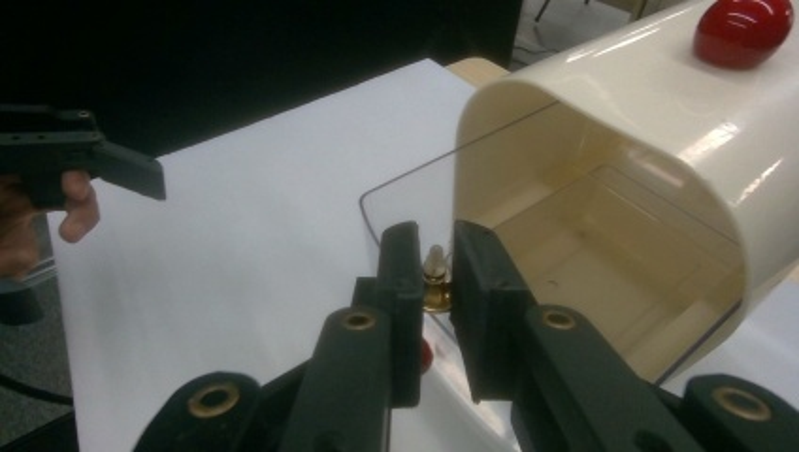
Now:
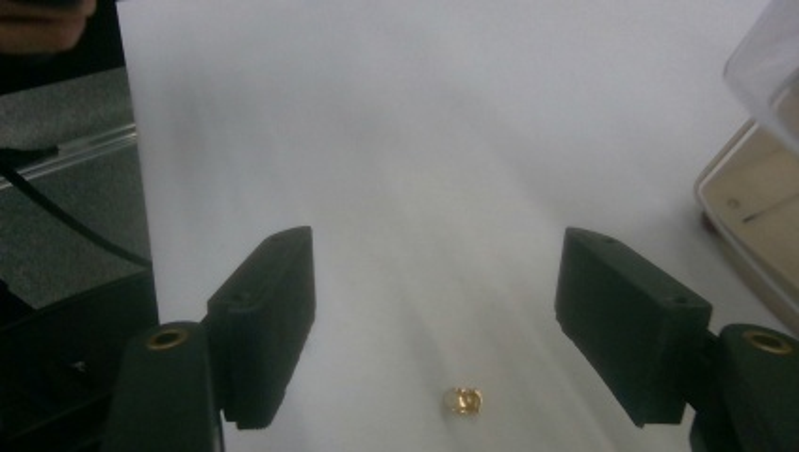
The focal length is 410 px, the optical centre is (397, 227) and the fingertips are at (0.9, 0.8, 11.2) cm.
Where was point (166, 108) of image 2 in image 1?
[88, 285]
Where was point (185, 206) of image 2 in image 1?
[103, 364]
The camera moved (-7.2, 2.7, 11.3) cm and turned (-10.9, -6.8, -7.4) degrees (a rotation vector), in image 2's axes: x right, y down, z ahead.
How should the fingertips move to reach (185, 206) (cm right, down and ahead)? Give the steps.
Match in image 1: (103, 364)
Lens distortion: small, but the point shifts too little to triangulate reliably
Depth by eye ~ 22.4 cm
Right of the camera = (x - centre x) * depth / focal length = (185 - 397) * 22.4 / 410 = -11.6 cm
Down from the camera = (y - centre y) * depth / focal length = (206 - 227) * 22.4 / 410 = -1.1 cm
Offset = (right, down, depth) - fingertips = (-11.6, -1.1, 22.4) - (0.9, 0.8, 11.2) = (-12.5, -1.9, 11.2) cm
Between the fingers? no
